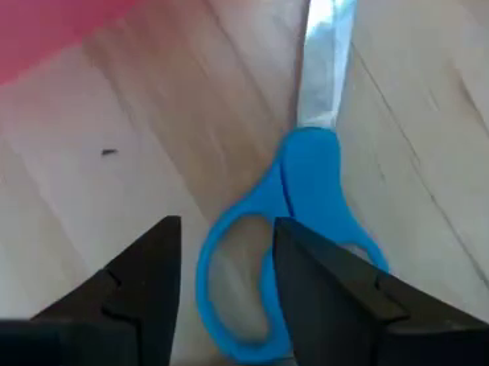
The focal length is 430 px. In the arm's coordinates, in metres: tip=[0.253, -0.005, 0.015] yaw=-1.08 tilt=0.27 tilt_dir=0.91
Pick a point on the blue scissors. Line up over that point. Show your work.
Blue scissors: pixel (291, 206)
Where the gripper would land: (231, 208)
Offset right in the picture ≈ 0.018 m
Offset up in the picture ≈ 0.002 m
Picture right, in the arm's axes = (cos(yaw), sin(yaw)) = (cos(-1.08), sin(-1.08)) = (0.471, -0.882)
Picture up, in the arm's axes = (-sin(yaw), cos(yaw)) = (0.882, 0.471)
Move = offset right × picture right + offset up × picture up = 0.018 × (0.471, -0.882) + 0.002 × (0.882, 0.471) = (0.010, -0.015) m
New position = tip + move = (0.253, -0.005) + (0.010, -0.015) = (0.263, -0.020) m
Length of the move = √(0.010² + (-0.015)²) = 0.018 m
Lined up already (within 0.02 m)? 0.018 < 0.02, so yes
